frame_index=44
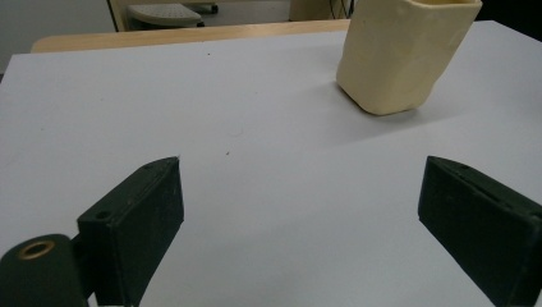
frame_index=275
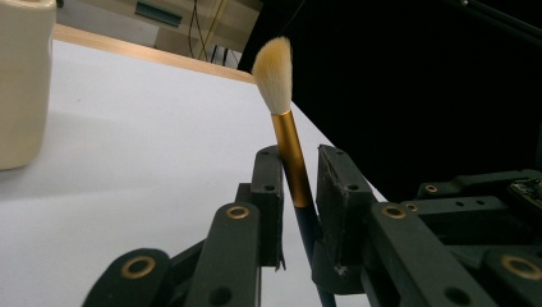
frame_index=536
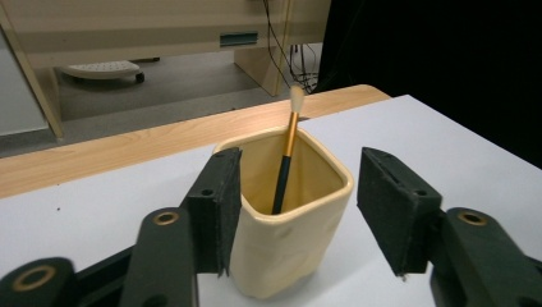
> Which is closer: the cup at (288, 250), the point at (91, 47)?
cup at (288, 250)
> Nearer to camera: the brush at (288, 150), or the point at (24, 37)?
brush at (288, 150)
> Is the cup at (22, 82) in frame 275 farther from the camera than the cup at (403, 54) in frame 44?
No
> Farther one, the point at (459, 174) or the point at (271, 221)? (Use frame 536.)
point at (459, 174)
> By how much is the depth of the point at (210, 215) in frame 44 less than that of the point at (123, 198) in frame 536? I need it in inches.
3.9
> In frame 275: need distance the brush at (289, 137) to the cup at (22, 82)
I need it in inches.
5.7
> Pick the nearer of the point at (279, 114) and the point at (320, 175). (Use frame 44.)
point at (320, 175)
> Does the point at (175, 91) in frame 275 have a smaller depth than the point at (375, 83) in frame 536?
Yes
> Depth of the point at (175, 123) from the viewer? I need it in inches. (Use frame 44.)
9.8
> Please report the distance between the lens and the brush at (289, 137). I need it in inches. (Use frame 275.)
3.5
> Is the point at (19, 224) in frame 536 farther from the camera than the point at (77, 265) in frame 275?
Yes
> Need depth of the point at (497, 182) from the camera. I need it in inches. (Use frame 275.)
5.4
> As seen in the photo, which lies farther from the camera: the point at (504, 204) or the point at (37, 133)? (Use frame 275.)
point at (37, 133)
